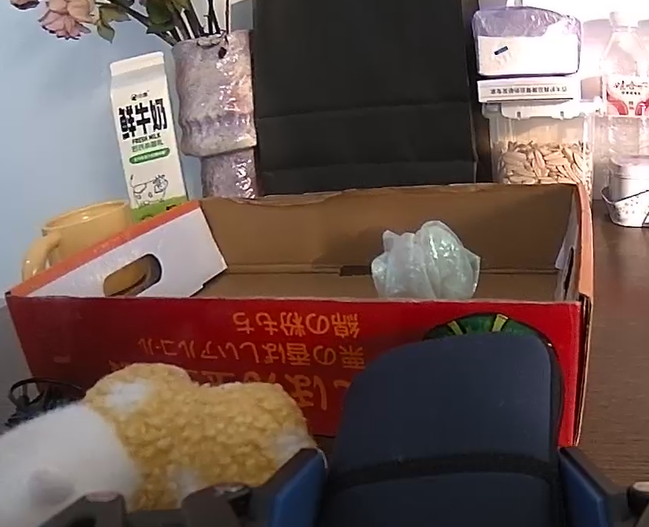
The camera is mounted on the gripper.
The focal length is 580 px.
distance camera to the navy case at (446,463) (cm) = 11.9
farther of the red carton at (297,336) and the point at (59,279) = point at (59,279)
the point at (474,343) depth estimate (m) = 0.153
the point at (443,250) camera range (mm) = 356
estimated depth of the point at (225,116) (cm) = 68.9
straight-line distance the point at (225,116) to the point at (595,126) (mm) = 422
